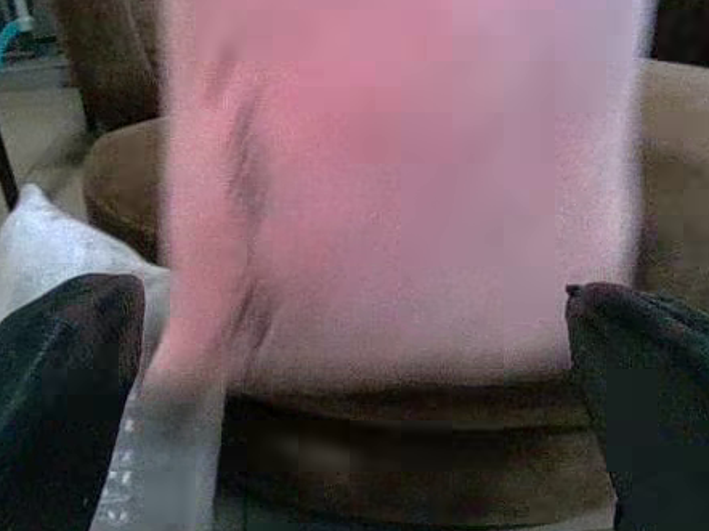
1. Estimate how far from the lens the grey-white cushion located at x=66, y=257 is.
0.430 m
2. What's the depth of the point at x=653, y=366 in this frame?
0.083 m
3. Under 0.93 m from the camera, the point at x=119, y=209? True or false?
true
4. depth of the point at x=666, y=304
0.089 m
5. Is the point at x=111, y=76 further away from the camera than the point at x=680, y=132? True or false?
true
